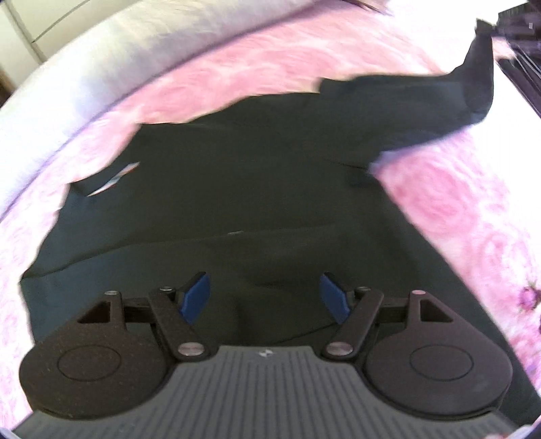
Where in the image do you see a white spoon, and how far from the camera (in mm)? I can't find the white spoon in this picture.
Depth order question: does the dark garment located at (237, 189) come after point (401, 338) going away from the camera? yep
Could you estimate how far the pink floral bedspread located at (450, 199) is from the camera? Its depth is about 206mm.
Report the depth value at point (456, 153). It's roughly 225mm from the lens.
